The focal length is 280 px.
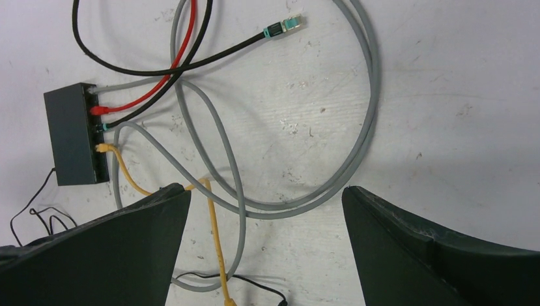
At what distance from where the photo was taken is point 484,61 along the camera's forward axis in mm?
247

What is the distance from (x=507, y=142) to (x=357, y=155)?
12.8 centimetres

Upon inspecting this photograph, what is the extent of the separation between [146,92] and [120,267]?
1.234 feet

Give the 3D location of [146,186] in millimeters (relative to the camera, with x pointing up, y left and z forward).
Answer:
(-52, 187, 429)

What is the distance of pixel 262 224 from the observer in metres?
0.353

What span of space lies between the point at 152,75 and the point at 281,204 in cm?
22.3

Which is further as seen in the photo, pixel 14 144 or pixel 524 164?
pixel 14 144

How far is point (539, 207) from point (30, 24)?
76.8 centimetres

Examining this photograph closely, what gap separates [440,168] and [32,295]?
0.300 meters

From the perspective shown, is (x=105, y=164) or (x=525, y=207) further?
(x=105, y=164)

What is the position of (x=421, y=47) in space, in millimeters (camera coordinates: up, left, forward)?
(100, -144, 265)

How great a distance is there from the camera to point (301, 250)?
335 millimetres

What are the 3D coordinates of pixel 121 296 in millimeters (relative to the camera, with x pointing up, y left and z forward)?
(-42, 43, 82)

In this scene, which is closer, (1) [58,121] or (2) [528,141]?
(2) [528,141]

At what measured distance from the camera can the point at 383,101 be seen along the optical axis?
28.4cm

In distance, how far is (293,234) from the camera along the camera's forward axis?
337 millimetres

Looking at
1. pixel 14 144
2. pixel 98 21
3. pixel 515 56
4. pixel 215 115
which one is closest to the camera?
pixel 515 56

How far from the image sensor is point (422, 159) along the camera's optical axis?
27.4 cm

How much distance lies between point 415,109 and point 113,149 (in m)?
0.404

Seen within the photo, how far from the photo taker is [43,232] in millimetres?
555

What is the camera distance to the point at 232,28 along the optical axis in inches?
13.53

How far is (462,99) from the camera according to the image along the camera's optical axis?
25.6 centimetres

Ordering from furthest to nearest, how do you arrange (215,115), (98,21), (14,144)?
(14,144) > (98,21) > (215,115)
